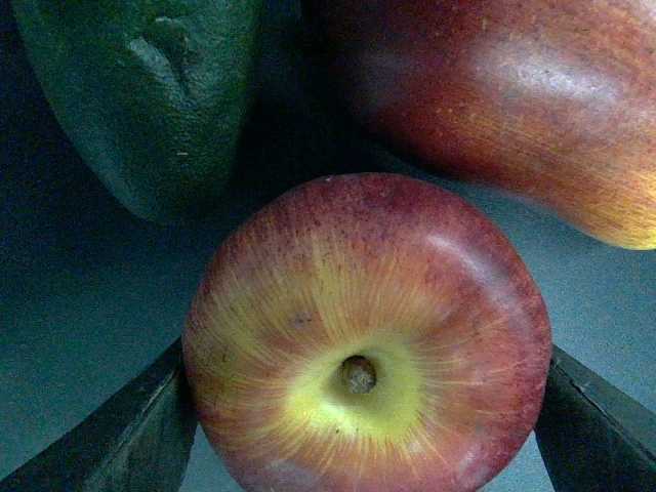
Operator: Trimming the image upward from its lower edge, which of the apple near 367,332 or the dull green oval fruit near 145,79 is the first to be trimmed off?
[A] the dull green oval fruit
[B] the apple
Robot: B
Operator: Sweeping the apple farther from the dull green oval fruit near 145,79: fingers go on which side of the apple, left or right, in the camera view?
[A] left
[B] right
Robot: A
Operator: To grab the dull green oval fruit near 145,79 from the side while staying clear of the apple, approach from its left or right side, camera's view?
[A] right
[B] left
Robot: B
